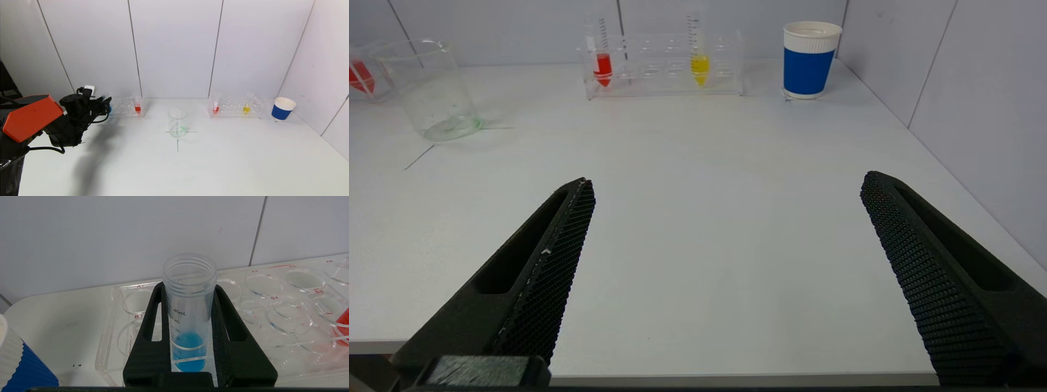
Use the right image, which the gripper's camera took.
(1) What depth would a depth sensor at the camera report for the white table seen at (698, 180), in m? Reply in plain English.
Solution: Looks like 0.360 metres.
(2) Farther one, the spot at pixel (645, 122) or the spot at pixel (947, 246)? Reply in plain English.
Solution: The spot at pixel (645, 122) is the farther one.
(3) I want to know how far the blue-and-white paper cup seen at (809, 59) is from the camera. [m] Reply in plain English.
Solution: The camera is 0.463 metres from the blue-and-white paper cup seen at (809, 59).
(4) What's the z-distance of the spot at pixel (805, 315) from the camera, in m? Reply in plain English.
Solution: 0.237 metres, roughly.
(5) how far past the spot at pixel (382, 348) is the spot at pixel (742, 20), depth-wise
[m] Reply in plain English.
Solution: Approximately 0.400 metres.
(6) depth from camera for the spot at pixel (734, 125)
[m] Reply in plain English.
Solution: Looks like 0.452 metres.
(7) Camera-to-spot at pixel (602, 130) range, in m? Reply in plain English.
Solution: The spot at pixel (602, 130) sits about 0.450 metres away.
